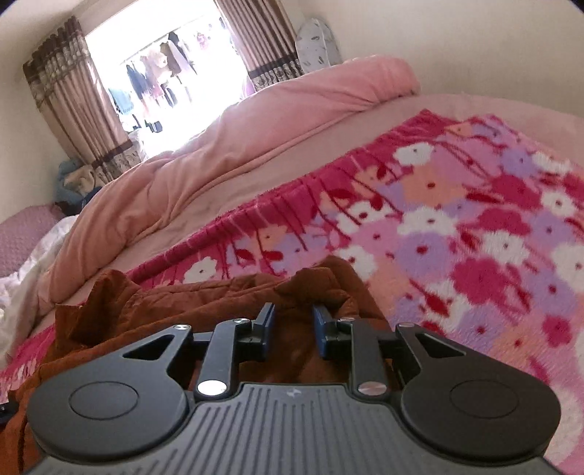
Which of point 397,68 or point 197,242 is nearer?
point 197,242

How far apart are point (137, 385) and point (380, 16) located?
1787mm

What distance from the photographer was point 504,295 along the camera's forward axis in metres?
0.132

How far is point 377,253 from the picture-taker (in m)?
0.213

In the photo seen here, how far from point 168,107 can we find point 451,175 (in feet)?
10.203

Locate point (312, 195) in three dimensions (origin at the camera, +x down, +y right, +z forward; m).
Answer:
(-0.054, 0.022, 0.305)

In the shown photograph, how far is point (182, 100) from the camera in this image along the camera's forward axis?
251.0cm

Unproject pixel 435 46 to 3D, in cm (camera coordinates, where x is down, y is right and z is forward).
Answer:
(-94.4, 68.0, 91.2)

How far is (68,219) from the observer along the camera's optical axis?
1411 mm

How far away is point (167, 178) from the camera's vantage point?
0.663m

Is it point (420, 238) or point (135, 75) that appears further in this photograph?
point (135, 75)

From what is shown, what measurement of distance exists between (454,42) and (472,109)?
84.8 centimetres

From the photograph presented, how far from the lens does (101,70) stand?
175.9 cm

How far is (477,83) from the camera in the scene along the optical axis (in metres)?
0.828

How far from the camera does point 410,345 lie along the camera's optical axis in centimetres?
7.3

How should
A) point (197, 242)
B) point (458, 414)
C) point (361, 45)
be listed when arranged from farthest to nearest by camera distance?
point (361, 45) → point (197, 242) → point (458, 414)

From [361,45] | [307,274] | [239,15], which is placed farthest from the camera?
[239,15]

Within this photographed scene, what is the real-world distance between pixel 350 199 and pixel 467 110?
1.130 ft

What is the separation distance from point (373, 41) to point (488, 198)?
5.687ft

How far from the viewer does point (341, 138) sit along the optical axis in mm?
521

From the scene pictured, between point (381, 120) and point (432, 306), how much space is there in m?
0.478

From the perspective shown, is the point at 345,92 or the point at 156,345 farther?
the point at 345,92

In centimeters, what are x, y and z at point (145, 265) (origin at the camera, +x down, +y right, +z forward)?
(3.3, -21.7, 35.7)
